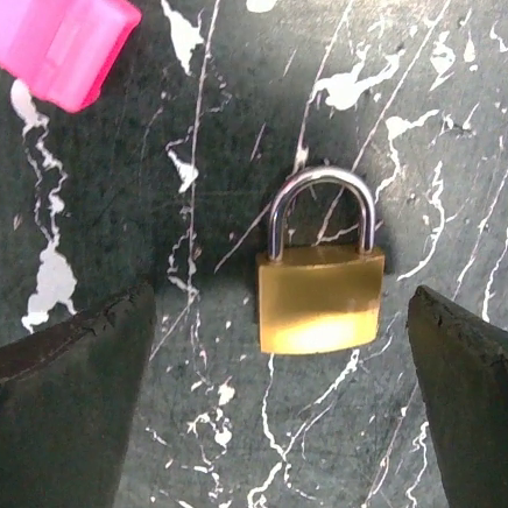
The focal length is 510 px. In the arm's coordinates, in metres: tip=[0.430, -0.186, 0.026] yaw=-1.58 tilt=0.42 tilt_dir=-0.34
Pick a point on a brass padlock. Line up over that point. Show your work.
Brass padlock: at (322, 286)
Spot straight below the gripper: (280, 293)
Error right in the picture ≈ 0.011 m
Error up in the picture ≈ 0.005 m
Picture right, in the arm's axes = (cos(yaw), sin(yaw)) = (cos(-1.58), sin(-1.58)) = (-0.009, -1.000)
Picture up, in the arm's axes = (-sin(yaw), cos(yaw)) = (1.000, -0.009)
Move = error right · picture right + error up · picture up = 0.011 · (-0.009, -1.000) + 0.005 · (1.000, -0.009) = (0.005, -0.011) m
New position = tip + move = (0.430, -0.186) + (0.005, -0.011) = (0.435, -0.197) m
Length of the move = √(0.005² + (-0.011)²) = 0.012 m
Lined up before moving (within 0.02 m)? 0.012 < 0.02, so yes
